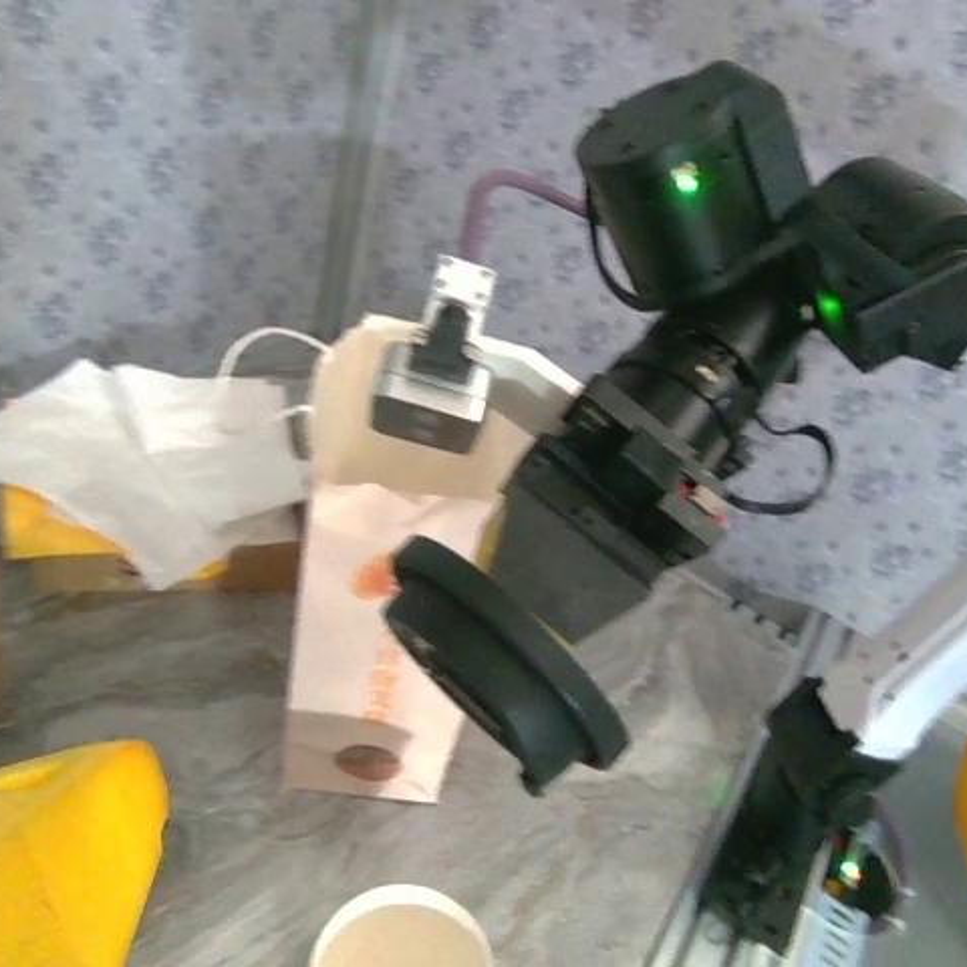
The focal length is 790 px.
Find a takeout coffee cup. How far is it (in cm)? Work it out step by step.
Pixel: (397, 925)
Edge pixels: (327, 925), (478, 925)
Span in the image = 478 - 327 = 151 px
Physical span ≈ 7.6 cm
Distance from the camera = focal length × physical span / span in the image = 790 × 7.6 / 151 = 39.8 cm
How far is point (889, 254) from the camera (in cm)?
28.7
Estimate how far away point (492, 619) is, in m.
0.198
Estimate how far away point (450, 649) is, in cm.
20.3
